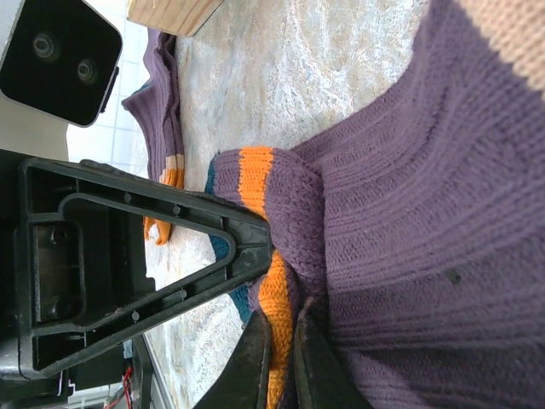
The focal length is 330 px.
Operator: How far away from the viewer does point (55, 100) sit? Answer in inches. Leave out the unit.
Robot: 4.8
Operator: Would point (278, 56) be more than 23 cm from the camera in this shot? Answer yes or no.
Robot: no
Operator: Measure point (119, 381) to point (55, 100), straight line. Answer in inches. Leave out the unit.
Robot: 14.7
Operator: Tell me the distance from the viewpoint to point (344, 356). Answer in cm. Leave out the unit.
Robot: 8.9
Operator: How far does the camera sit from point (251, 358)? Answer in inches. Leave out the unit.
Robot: 2.6
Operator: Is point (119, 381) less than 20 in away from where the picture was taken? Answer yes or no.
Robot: yes
